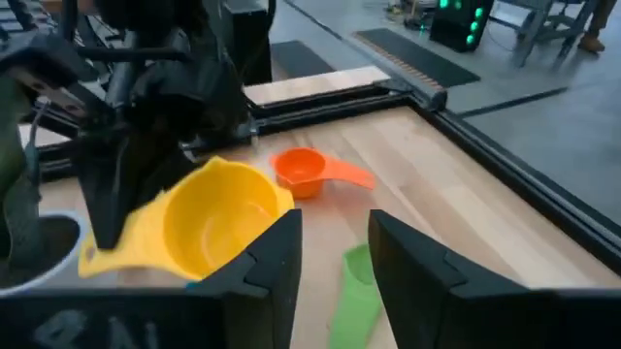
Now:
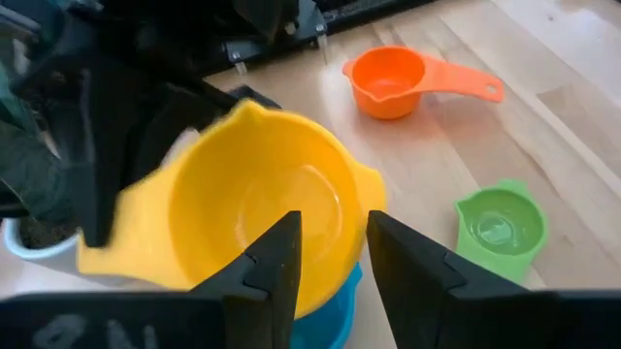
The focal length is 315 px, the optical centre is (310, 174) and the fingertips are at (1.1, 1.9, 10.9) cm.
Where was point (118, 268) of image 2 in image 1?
[124, 265]
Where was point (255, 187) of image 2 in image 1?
[217, 219]
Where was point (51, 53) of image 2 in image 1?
[110, 128]
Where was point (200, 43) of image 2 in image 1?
[186, 131]
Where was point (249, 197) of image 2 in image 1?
[212, 226]
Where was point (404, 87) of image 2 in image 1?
[311, 175]
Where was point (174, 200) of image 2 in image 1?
[167, 216]
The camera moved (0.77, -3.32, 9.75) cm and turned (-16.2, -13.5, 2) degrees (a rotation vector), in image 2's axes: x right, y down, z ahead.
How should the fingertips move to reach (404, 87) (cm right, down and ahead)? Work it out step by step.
In image 1: (311, 175)
Lens distortion: small
With the camera's turn undone = (311, 175) rotated by (16.2, 13.5, -2) degrees = (387, 80)
Disparity in x = 387 - 404 = -17 px
Pixels from centre = 387 - 310 = 77 px
Depth = (focal length · move right - pixels from centre · move ahead) / disparity = (315 · 0.77 - 77 · 9.75) / (-17) = (242.55 - 750.75) / (-17) = -508.2 / (-17) = 29.9 cm
Right of the camera = (x - centre x) · depth / focal length = (404 - 310) · 29.9 / 315 = 8.9 cm
Down from the camera = (y - centre y) · depth / focal length = (87 - 174) · 29.9 / 315 = -8.3 cm
From the fingertips = (right, down, depth) - fingertips = (8.9, -8.3, 29.9) - (1.1, 1.9, 10.9) = (7.8, -10.2, 19.0) cm
Between the fingers? no
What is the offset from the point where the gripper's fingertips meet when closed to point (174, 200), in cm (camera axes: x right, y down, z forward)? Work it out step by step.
In image 1: (167, 216)
Lens distortion: small
With the camera's turn undone = (167, 216) rotated by (16.2, 13.5, -2) degrees = (249, 130)
Disparity in x = 249 - 174 = 75 px
Pixels from centre = 249 - 310 = -61 px
Depth = (focal length · move right - pixels from centre · move ahead) / disparity = (315 · 0.77 - (-61) · 9.75) / 75 = (242.55 - (-594.75)) / 75 = 837.3 / 75 = 11.2 cm
Right of the camera = (x - centre x) · depth / focal length = (174 - 310) · 11.2 / 315 = -4.8 cm
Down from the camera = (y - centre y) · depth / focal length = (200 - 174) · 11.2 / 315 = 0.9 cm
From the fingertips = (right, down, depth) - fingertips = (-4.8, 0.9, 11.2) - (1.1, 1.9, 10.9) = (-5.9, -1.0, 0.3) cm
Between the fingers? no
